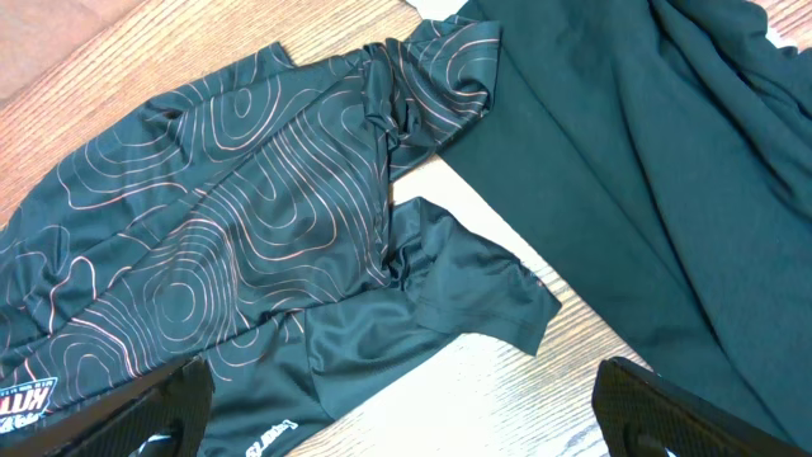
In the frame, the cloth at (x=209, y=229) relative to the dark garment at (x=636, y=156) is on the left.
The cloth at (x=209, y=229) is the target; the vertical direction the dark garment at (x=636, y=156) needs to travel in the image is down.
